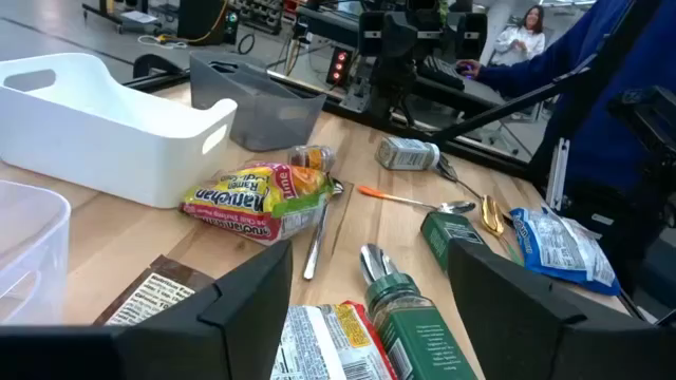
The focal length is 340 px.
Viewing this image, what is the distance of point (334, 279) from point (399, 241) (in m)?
0.113

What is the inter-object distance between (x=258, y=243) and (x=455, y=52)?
0.406m

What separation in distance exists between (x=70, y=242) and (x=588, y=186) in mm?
901

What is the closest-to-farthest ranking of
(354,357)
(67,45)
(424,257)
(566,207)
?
(354,357) < (424,257) < (566,207) < (67,45)

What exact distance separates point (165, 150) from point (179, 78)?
39.6 cm

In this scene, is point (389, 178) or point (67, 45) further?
point (67, 45)

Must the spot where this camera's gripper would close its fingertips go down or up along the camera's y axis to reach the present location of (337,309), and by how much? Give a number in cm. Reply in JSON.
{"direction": "down", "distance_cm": 6.5}

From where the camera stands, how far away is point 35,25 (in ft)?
10.694

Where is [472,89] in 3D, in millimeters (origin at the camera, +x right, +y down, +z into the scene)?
(453, -359, 1174)

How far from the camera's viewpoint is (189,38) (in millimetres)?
4427

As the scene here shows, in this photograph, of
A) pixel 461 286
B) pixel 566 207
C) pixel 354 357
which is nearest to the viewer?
pixel 461 286

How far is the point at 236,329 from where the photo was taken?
0.064m

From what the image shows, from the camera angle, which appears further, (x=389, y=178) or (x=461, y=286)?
(x=389, y=178)

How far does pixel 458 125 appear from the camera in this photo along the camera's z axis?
71.2 cm

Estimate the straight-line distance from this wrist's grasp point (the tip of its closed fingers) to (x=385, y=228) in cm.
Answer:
30.7

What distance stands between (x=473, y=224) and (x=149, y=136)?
41.4 cm

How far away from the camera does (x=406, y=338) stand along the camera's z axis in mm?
230

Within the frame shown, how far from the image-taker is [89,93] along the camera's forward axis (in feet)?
1.302

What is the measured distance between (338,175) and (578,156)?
1.962ft

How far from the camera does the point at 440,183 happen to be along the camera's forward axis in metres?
0.585

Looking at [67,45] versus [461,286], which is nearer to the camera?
[461,286]

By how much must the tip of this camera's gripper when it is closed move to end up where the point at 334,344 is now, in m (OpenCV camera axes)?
(-0.014, 0.077, 0.107)

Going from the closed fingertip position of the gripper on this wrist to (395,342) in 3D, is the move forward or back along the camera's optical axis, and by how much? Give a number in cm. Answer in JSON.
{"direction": "forward", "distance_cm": 12.3}

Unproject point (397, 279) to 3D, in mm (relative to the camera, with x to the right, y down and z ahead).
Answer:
(46, 69, 276)

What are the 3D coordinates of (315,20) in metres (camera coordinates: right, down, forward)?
(-0.087, -0.584, 1.152)

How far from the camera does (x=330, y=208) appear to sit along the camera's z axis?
0.416m

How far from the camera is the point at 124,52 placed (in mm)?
3369
